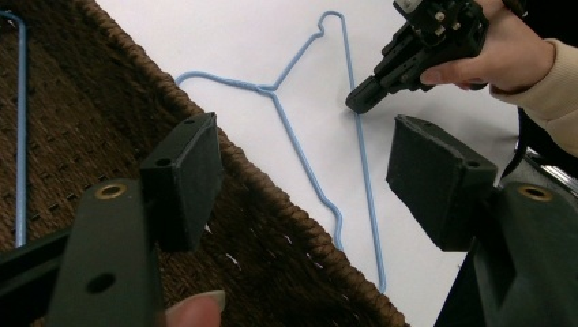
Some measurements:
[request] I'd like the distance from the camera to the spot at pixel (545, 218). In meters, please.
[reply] Roughly 0.063 m.
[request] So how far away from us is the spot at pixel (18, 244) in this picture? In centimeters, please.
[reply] It's 18.1 cm away.
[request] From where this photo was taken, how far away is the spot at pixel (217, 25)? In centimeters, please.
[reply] Its depth is about 35.4 cm.
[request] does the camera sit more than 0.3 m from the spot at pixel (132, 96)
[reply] No
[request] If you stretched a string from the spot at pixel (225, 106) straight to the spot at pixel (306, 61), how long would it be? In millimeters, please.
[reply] I get 132 mm.
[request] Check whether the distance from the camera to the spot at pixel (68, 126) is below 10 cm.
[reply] No
